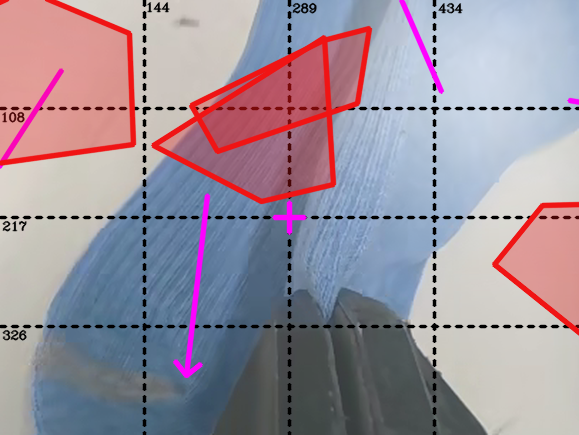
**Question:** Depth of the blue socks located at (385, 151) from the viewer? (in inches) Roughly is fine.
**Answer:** 5

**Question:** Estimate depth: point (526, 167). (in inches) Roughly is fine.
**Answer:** 7

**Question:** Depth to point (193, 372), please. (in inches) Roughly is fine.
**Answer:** 4

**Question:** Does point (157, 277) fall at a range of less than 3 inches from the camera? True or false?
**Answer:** false

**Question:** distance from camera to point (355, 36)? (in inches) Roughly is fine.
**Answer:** 7

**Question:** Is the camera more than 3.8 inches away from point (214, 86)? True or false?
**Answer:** true

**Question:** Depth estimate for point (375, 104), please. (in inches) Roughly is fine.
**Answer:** 5

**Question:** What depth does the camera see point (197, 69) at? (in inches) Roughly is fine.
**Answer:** 7

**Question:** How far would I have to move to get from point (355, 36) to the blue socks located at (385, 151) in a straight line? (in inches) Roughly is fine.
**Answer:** 3

